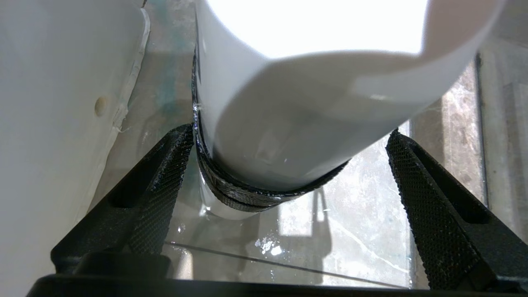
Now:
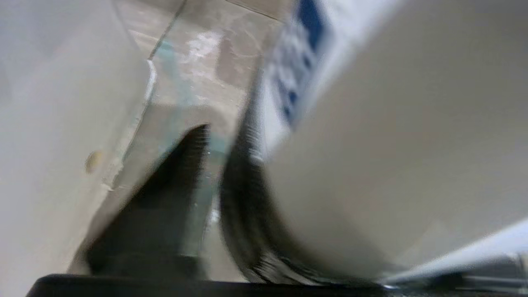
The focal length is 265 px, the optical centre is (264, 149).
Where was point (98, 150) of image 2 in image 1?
[103, 96]
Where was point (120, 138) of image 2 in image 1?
[123, 85]
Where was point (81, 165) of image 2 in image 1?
[91, 108]
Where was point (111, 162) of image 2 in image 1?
[117, 107]
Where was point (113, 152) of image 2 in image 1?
[118, 98]
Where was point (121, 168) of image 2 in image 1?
[127, 112]
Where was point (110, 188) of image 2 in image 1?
[119, 130]
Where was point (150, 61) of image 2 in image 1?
[143, 9]
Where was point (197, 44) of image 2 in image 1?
out of view
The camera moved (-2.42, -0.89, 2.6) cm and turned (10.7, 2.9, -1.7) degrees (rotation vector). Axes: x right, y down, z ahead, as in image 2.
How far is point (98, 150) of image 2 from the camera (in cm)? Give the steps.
Match in image 1: (103, 96)
Lens distortion: small
With the camera's turn undone = (103, 96) rotated by (-10.7, -2.9, 1.7) degrees = (89, 140)
Disparity in y = 140 - 150 = -10 px
Pixels from centre = 140 - 149 = -9 px
Depth = (focal length * move down - pixels from centre * move ahead) / disparity = (265 * (-0.89) - (-9) * 2.6) / (-10) = (-235.85 - (-23.4)) / (-10) = -212.45 / (-10) = 21.2 cm
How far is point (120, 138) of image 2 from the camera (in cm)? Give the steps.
Match in image 1: (123, 85)
Lens distortion: small
With the camera's turn undone = (123, 85) rotated by (-10.7, -2.9, 1.7) degrees = (111, 130)
Disparity in x = 111 - 120 = -9 px, too small to triangulate
Depth: about 23.7 cm
